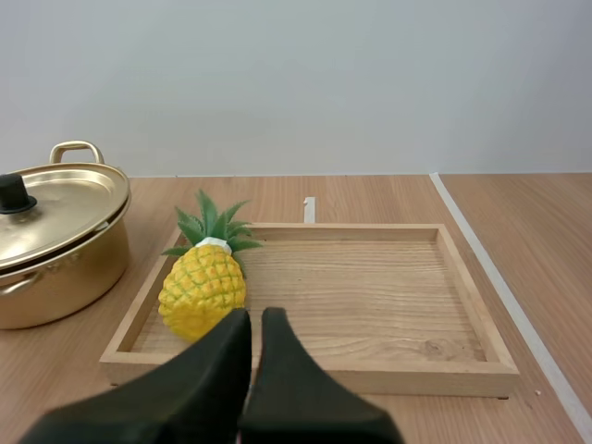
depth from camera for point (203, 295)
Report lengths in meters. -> 0.222 m
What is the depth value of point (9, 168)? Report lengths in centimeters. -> 50.4 cm
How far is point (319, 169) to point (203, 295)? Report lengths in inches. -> 11.7 in
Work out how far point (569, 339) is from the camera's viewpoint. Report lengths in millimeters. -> 256 mm
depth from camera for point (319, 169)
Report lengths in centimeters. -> 48.1 cm
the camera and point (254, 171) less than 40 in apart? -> yes
